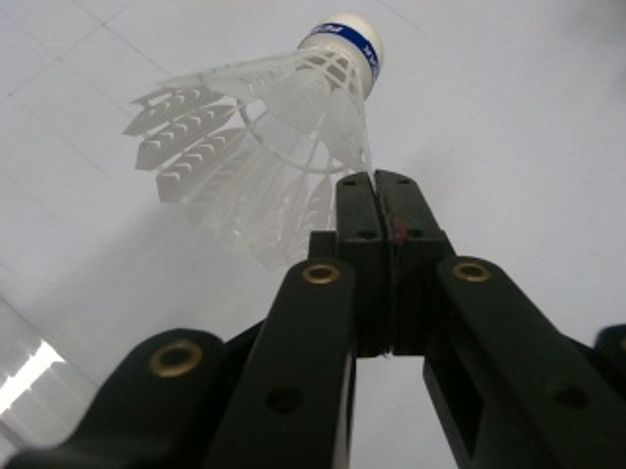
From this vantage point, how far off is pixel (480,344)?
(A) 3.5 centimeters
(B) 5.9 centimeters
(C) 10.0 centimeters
B
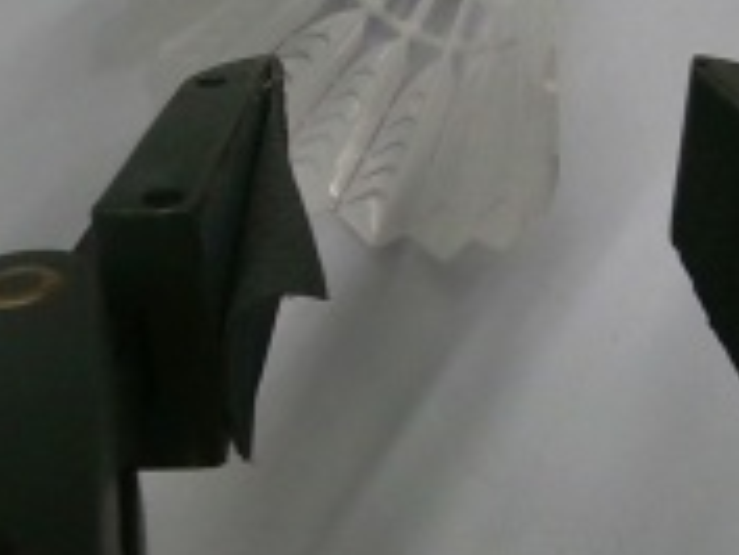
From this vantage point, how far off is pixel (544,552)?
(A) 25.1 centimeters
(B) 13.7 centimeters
B
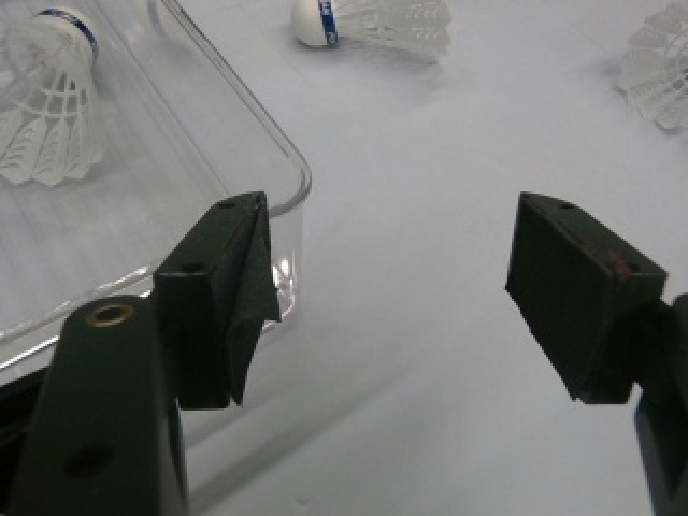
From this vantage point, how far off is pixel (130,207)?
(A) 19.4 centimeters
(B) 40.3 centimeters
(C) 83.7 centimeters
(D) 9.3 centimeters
A
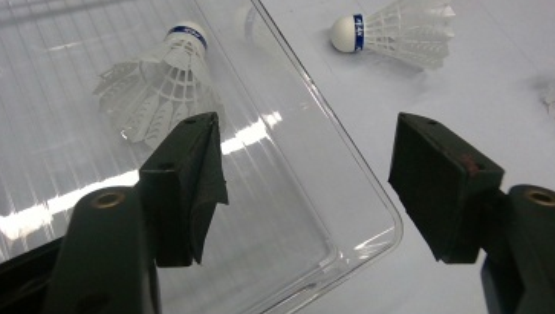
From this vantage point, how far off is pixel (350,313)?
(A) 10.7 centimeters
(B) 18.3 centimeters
B
